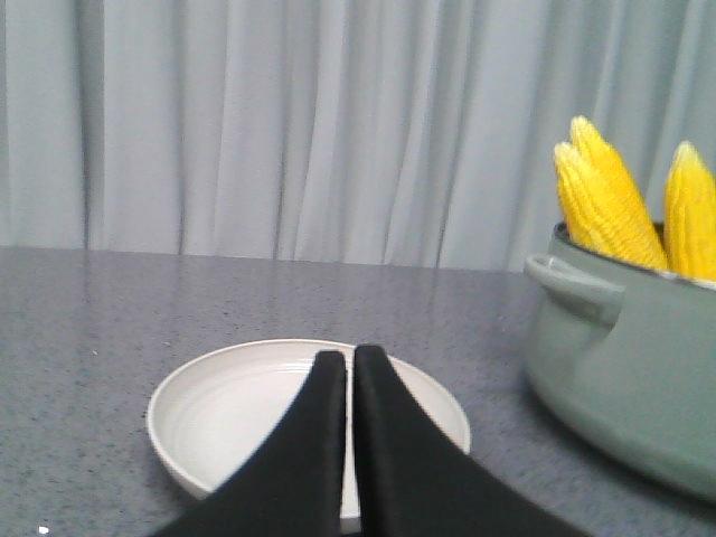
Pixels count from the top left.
<question>To drag the cooker at (x=628, y=370) toward the centre of the photo, which way should it be pulled, right or left?</question>
<answer>left</answer>
<question>Is there more horizontal room between the white plate at (x=224, y=410) and the left edge of the photo than between it and the right edge?</question>
<answer>no</answer>
<question>Which way should the camera turn, left or right, for the cooker at (x=628, y=370) to leave the frame before whatever is at the centre of the current view does?</question>
<answer>left</answer>
<question>Suppose the white plate at (x=224, y=410) gets flicked horizontally so it crosses the whole picture before leaving. Does it go right or left?</question>
<answer>right</answer>
